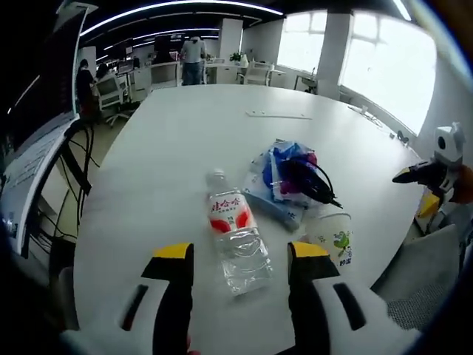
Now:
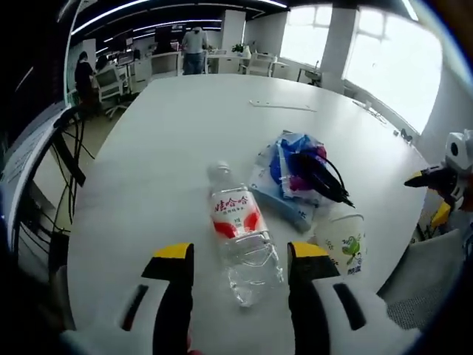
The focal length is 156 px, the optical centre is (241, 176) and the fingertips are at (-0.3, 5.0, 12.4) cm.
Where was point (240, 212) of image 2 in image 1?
[232, 211]
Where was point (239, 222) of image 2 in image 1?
[231, 219]
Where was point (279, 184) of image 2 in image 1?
[271, 189]
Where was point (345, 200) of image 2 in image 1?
[333, 201]
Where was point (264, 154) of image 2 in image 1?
[257, 162]
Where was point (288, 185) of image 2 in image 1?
[279, 189]
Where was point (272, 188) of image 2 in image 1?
[264, 193]
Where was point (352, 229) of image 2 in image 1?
[339, 226]
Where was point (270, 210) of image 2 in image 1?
[261, 212]
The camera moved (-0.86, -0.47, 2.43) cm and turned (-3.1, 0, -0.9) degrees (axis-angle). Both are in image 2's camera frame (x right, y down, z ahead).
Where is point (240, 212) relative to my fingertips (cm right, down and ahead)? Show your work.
Same point in image 1: (232, 211)
Lens distortion: small
With the camera's turn undone = (232, 211) rotated by (3.1, 0, 0.9) degrees = (232, 202)
Shift in y = 202 - 212 = -10 px
Pixels from centre = 202 - 176 = 26 px
Depth = (focal length * move down - pixels from centre * move ahead) / shift = (156 * (-0.47) - 26 * 2.43) / (-10) = (-73.32 - 63.18) / (-10) = -136.5 / (-10) = 13.7 cm
Right of the camera = (x - centre x) * depth / focal length = (240 - 241) * 13.7 / 156 = -0.1 cm
Down from the camera = (y - centre y) * depth / focal length = (212 - 176) * 13.7 / 156 = 3.2 cm
Offset = (right, down, depth) - fingertips = (-0.1, 3.2, 13.7) - (-0.3, 5.0, 12.4) = (0.2, -1.8, 1.3) cm
Between the fingers? no
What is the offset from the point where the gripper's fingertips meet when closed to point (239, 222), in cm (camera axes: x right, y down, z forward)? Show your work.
Same point in image 1: (231, 219)
Lens distortion: small
With the camera's turn undone = (231, 219) rotated by (3.1, 0, 0.9) degrees = (231, 210)
Shift in y = 210 - 222 = -12 px
Pixels from centre = 210 - 176 = 34 px
Depth = (focal length * move down - pixels from centre * move ahead) / shift = (156 * (-0.47) - 34 * 2.43) / (-12) = (-73.32 - 82.62) / (-12) = -155.94 / (-12) = 13.0 cm
Right of the camera = (x - centre x) * depth / focal length = (239 - 241) * 13.0 / 156 = -0.2 cm
Down from the camera = (y - centre y) * depth / focal length = (222 - 176) * 13.0 / 156 = 3.8 cm
Offset = (right, down, depth) - fingertips = (-0.2, 3.8, 13.0) - (-0.3, 5.0, 12.4) = (0.1, -1.2, 0.6) cm
Between the fingers? maybe
